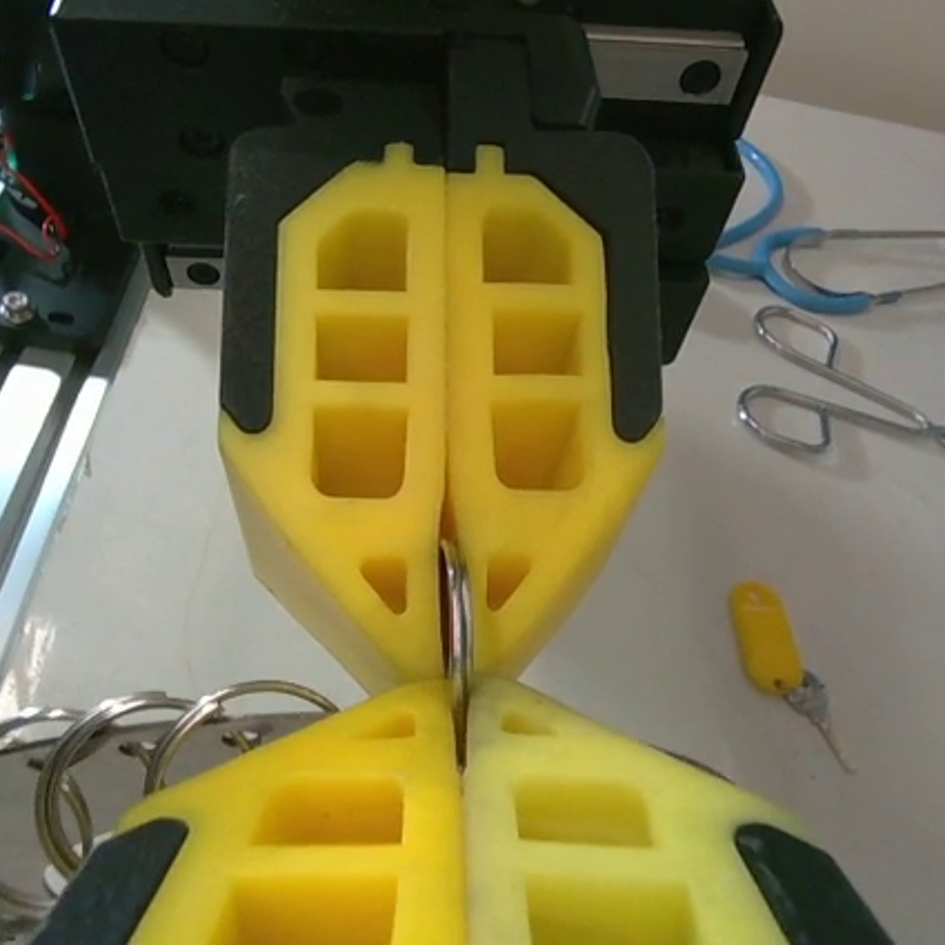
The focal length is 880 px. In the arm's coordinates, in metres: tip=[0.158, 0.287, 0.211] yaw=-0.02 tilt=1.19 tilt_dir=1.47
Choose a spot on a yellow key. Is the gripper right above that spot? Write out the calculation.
Yellow key: pixel (759, 617)
Going straight down, the gripper lands at: (459, 723)
Gap right in the image ≈ 0.162 m
Gap up in the image ≈ 0.130 m
Image right, in the arm's axes = (cos(yaw), sin(yaw)) = (cos(-0.02), sin(-0.02)) = (1.000, -0.020)
Image up, in the arm's axes = (-sin(yaw), cos(yaw)) = (0.020, 1.000)
Move = gap right × image right + gap up × image up = 0.162 × (1.000, -0.020) + 0.130 × (0.020, 1.000) = (0.165, 0.127) m
New position = tip + move = (0.158, 0.287) + (0.165, 0.127) = (0.323, 0.414) m
Length of the move = √(0.165² + 0.127²) = 0.208 m
Lined up (within 0.02 m)? 0.208 ≥ 0.02, so no
